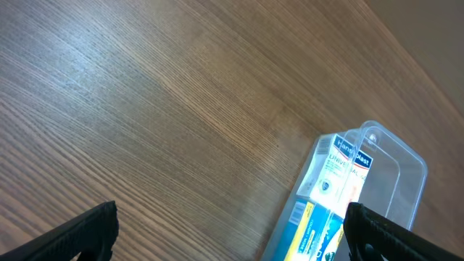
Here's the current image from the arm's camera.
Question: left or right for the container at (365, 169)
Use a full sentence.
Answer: Aligning the TCP with the container at (365, 169) requires a shift to the right.

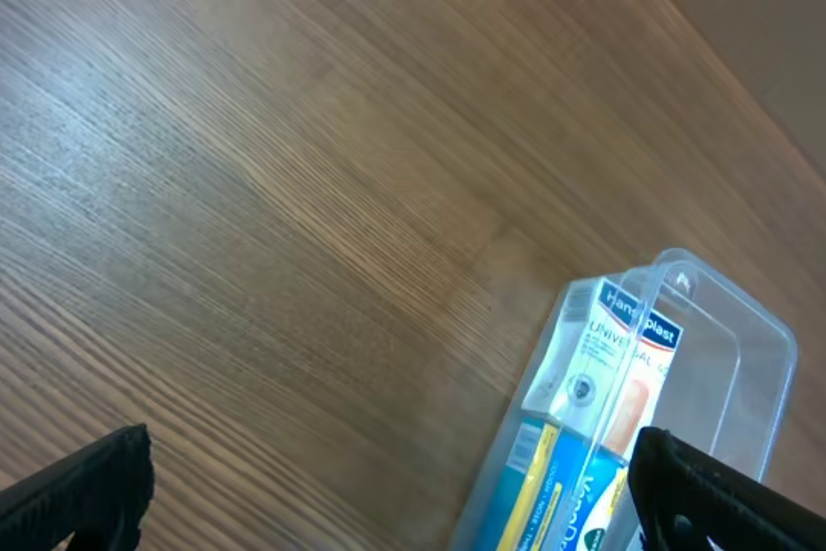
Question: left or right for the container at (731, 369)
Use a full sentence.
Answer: Aligning the TCP with the container at (731, 369) requires a shift to the right.

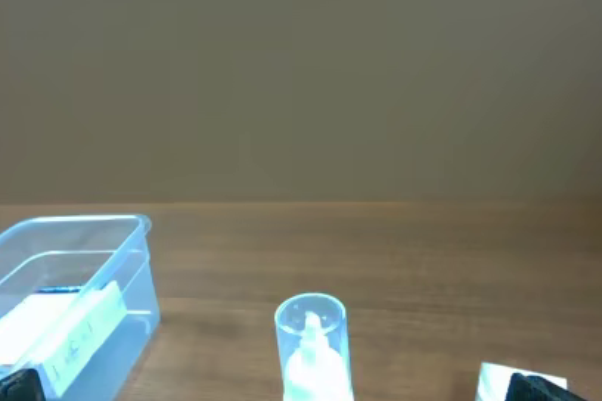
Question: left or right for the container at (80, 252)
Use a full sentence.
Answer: Aligning the TCP with the container at (80, 252) requires a shift to the left.

